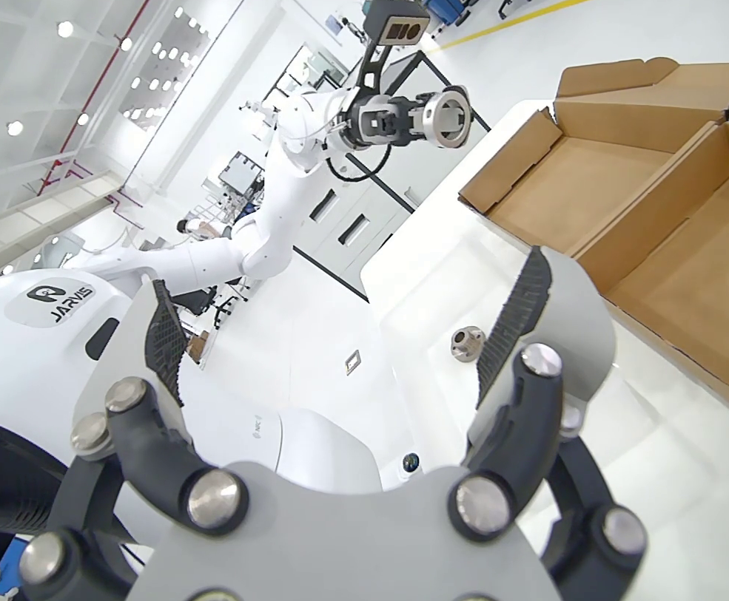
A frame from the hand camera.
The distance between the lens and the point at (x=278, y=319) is 3.62 m.
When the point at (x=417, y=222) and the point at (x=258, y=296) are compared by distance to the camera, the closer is the point at (x=417, y=222).
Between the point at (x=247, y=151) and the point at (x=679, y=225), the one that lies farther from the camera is the point at (x=247, y=151).
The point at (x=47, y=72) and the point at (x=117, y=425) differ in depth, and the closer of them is the point at (x=117, y=425).
